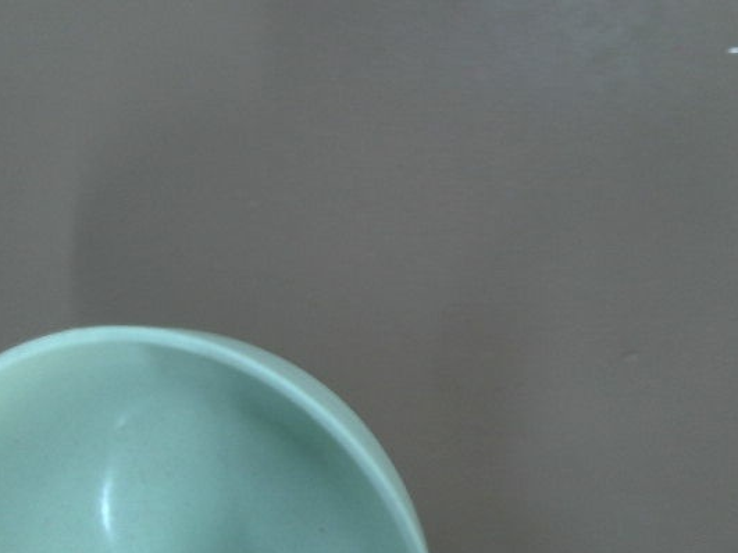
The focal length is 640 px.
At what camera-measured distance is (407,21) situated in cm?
25.3

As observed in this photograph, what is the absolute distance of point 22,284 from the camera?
284 mm

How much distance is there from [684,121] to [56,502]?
0.25 metres

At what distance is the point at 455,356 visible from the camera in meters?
0.26

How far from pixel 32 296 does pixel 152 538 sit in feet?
0.45

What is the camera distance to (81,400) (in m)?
0.19

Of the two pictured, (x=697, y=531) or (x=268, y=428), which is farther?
(x=697, y=531)

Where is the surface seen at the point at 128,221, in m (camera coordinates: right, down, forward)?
(-0.103, -0.024, 0.275)

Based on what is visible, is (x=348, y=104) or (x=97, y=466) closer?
(x=97, y=466)

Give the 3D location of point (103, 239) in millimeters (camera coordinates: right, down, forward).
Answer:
(-114, -16, 278)

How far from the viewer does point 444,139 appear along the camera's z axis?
0.831 feet

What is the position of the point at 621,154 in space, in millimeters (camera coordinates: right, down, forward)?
(97, -46, 243)

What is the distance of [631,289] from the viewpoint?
245mm

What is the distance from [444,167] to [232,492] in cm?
14.2

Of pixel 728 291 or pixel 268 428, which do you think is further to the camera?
pixel 728 291

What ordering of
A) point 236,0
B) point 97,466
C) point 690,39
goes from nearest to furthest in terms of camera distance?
point 97,466
point 690,39
point 236,0

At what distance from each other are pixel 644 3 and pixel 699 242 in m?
0.09

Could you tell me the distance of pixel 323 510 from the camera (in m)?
0.20

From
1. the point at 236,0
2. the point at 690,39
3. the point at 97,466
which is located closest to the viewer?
the point at 97,466

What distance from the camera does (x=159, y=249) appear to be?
0.27m

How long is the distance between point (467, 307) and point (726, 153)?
0.11 meters

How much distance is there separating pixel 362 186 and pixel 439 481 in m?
0.12

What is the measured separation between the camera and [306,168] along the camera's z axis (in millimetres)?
262
